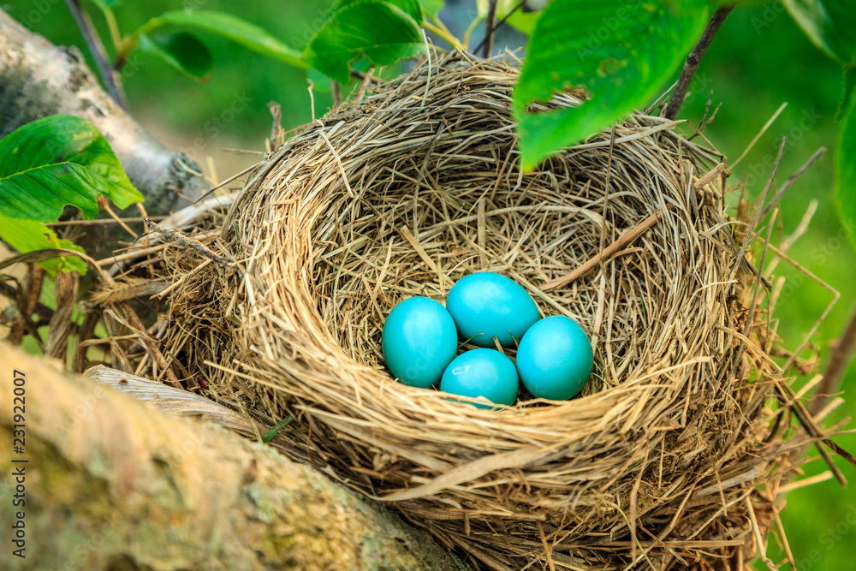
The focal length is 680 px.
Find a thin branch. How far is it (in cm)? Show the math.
Pixel: (187, 242)
Edge pixels: (145, 222), (231, 264)
Apparent span = √((231 − 145)² + (264 − 222)²) = 96 px
Actual span ≈ 2.5 cm
Depth = focal length × actual span / apparent span = 680 × 2.5 / 96 = 17.7 cm
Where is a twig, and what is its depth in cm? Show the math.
Pixel: (607, 252)
Edge pixels: (542, 290), (662, 214)
Apparent span = √((662 − 542)² + (290 − 214)²) = 142 px
Actual span ≈ 4.3 cm
Depth = focal length × actual span / apparent span = 680 × 4.3 / 142 = 20.6 cm
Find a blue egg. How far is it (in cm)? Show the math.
Pixel: (490, 309)
Edge pixels: (447, 297), (537, 320)
Apparent span = √((537 − 447)² + (320 − 297)²) = 93 px
Actual span ≈ 2.9 cm
Depth = focal length × actual span / apparent span = 680 × 2.9 / 93 = 21.2 cm
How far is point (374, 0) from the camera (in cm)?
17.6
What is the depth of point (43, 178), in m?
0.160
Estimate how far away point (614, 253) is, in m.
0.208
